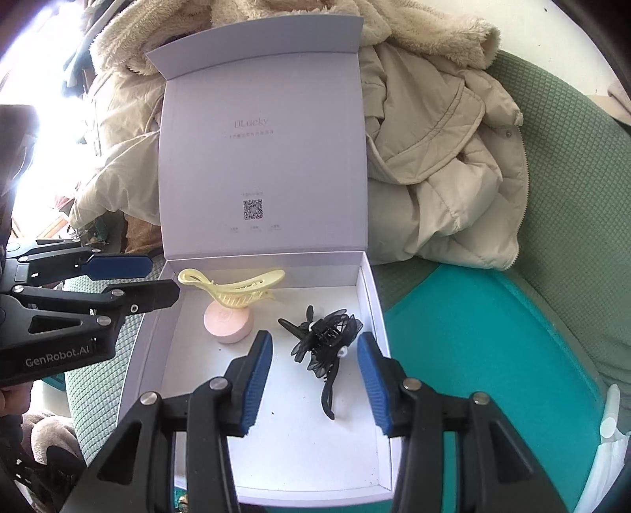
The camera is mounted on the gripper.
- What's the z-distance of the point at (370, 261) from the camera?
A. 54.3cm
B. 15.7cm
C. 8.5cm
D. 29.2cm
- D
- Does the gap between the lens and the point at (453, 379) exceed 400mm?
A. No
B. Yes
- A
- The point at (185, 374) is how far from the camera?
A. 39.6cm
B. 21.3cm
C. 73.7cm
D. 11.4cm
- B
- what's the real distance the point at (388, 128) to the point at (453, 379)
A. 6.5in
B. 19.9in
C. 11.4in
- C
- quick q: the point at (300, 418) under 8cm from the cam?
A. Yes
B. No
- B
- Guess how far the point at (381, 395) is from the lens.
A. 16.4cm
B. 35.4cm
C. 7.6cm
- C
